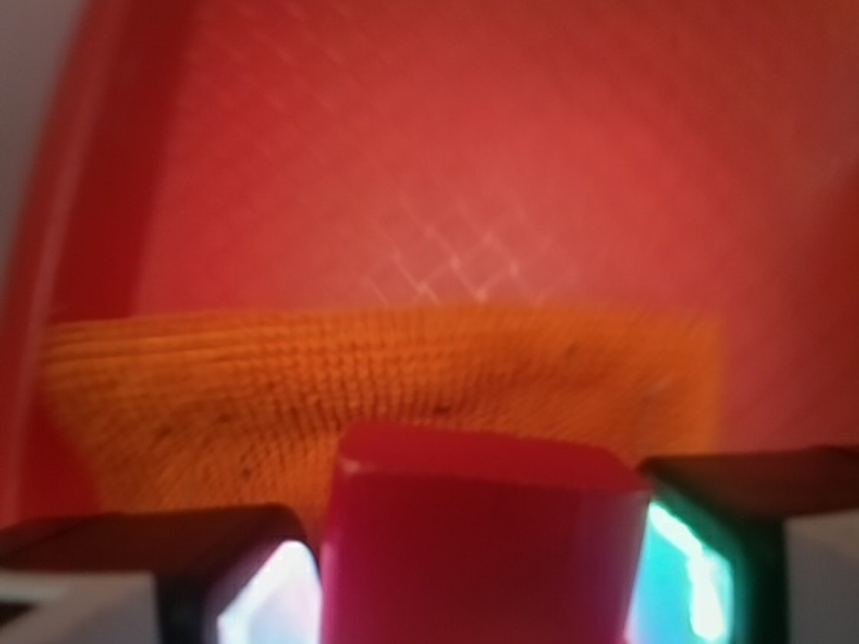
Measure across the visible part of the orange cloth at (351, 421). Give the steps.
Real span ~ 12.3 cm
Opposite edges: (62, 433), (719, 406)
Apparent span = sqrt((719 - 62)**2 + (433 - 406)**2) = 658 px
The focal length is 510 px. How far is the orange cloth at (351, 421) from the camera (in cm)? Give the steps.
Distance from the camera = focal length * real span / apparent span = 510 * 12.3 / 658 = 9.5 cm
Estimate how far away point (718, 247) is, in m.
0.10
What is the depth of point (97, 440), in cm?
8.8
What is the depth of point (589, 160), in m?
0.10
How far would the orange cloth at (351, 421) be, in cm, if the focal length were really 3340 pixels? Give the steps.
Distance from the camera = focal length * real span / apparent span = 3340 * 12.3 / 658 = 62.4 cm
